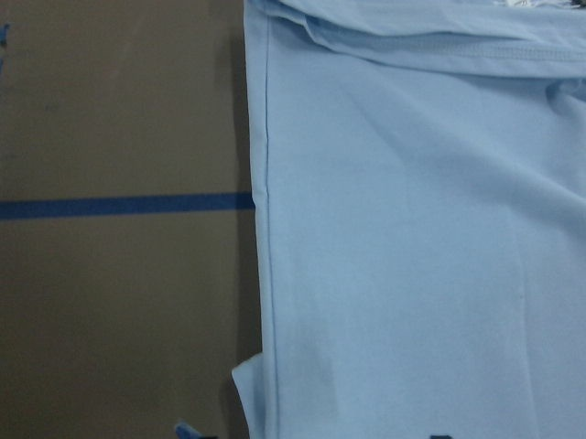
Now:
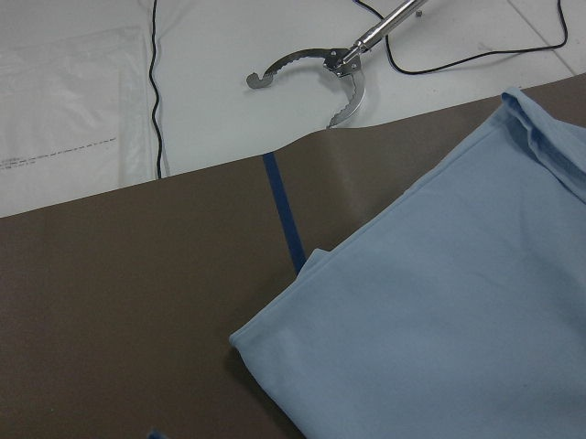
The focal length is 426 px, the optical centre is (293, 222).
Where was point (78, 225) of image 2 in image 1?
out of view
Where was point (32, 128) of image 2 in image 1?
out of view
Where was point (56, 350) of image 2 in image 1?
out of view
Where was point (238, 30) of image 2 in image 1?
out of view
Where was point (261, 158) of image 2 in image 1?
out of view
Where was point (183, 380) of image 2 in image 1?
out of view
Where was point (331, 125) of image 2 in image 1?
out of view
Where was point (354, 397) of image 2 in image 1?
out of view
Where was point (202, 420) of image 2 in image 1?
out of view
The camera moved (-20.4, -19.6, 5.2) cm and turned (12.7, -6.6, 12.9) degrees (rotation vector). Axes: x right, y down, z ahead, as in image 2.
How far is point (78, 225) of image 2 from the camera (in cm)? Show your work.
Same point in image 1: out of view, so can't triangulate
Depth by eye ≈ 34.6 cm
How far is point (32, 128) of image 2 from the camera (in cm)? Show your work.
Same point in image 1: out of view, so can't triangulate
Depth by eye ≈ 54.9 cm
